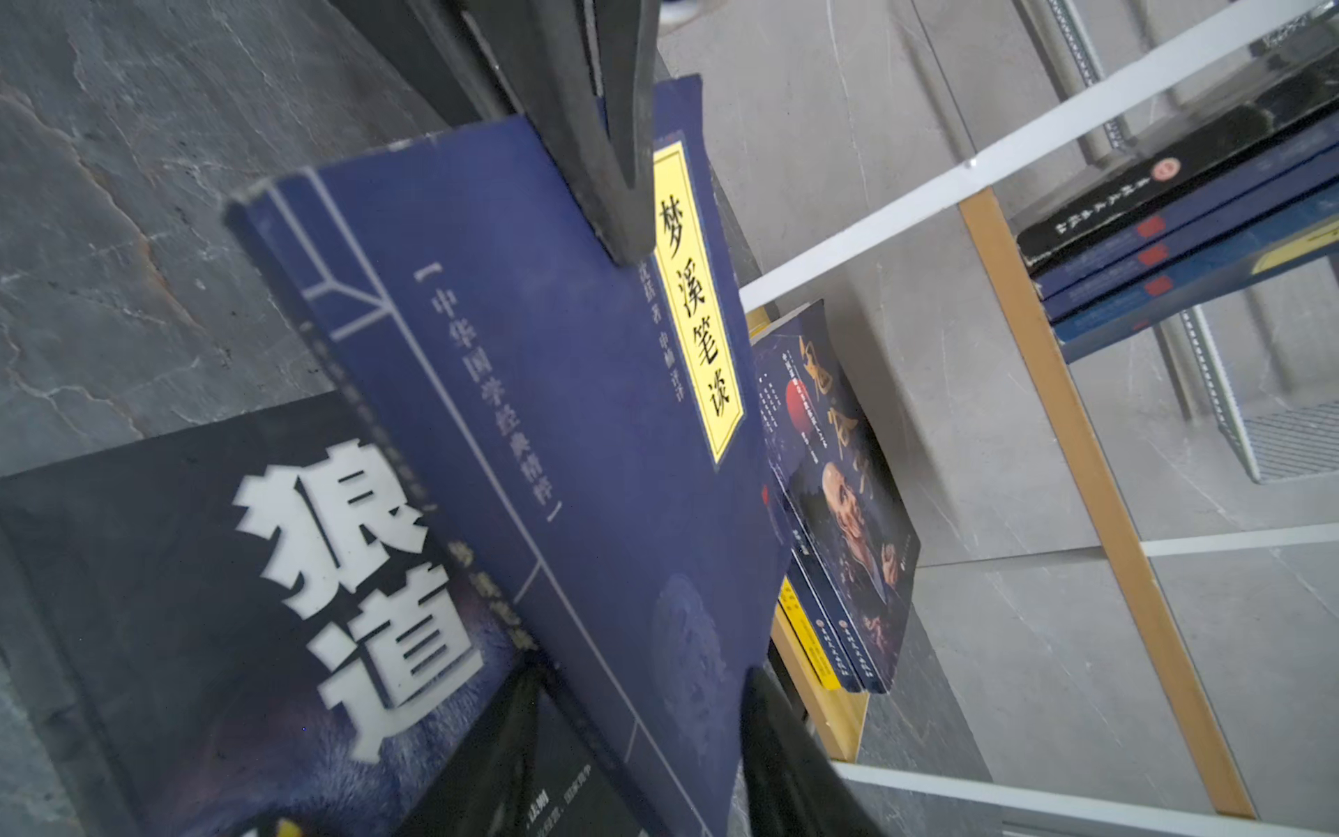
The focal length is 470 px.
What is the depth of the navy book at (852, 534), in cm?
28.3
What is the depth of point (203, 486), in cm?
13.9
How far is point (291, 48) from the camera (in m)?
0.22
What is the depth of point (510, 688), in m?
0.09
